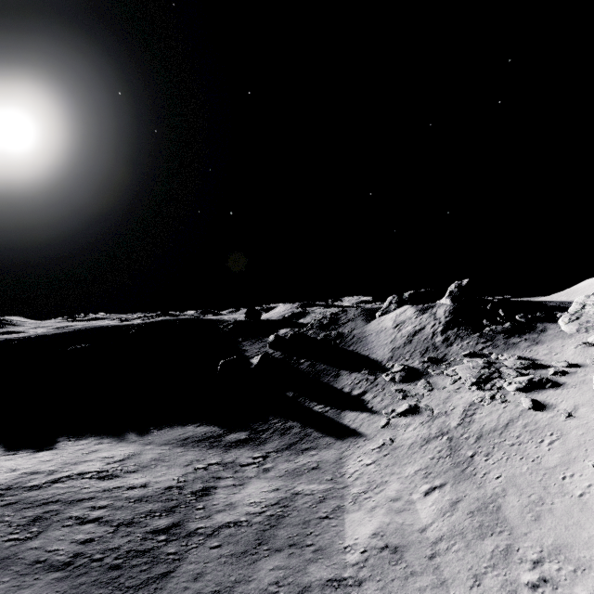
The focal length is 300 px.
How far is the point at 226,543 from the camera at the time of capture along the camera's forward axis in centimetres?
1310

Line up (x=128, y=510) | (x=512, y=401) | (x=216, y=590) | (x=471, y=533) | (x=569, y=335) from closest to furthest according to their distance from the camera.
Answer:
(x=216, y=590) < (x=471, y=533) < (x=128, y=510) < (x=512, y=401) < (x=569, y=335)

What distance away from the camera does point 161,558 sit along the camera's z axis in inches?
481

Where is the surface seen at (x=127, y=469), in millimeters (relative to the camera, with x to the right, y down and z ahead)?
(-10987, 11168, 19266)

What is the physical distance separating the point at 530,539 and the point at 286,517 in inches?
405

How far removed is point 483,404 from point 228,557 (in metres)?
18.4

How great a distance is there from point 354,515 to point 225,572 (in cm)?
657

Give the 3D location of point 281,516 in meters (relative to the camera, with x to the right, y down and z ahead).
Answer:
(-0.77, 11.02, 14.91)

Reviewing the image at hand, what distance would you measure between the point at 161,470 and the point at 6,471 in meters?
9.75

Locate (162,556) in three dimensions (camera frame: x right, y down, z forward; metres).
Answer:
(-5.56, 10.76, 12.32)

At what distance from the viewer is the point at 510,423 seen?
721 inches

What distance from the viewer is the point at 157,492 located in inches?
660

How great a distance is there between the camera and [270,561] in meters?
12.2

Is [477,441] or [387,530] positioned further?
[477,441]

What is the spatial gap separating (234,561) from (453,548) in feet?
29.4

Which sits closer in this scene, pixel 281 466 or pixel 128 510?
pixel 128 510

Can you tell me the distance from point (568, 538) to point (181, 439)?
926 inches

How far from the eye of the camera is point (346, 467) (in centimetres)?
1928

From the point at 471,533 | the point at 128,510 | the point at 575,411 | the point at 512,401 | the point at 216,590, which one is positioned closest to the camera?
the point at 216,590

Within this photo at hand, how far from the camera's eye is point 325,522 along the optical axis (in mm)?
14586

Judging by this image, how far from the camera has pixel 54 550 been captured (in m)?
12.4

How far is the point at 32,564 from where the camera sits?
1173 cm

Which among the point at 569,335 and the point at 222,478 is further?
the point at 569,335
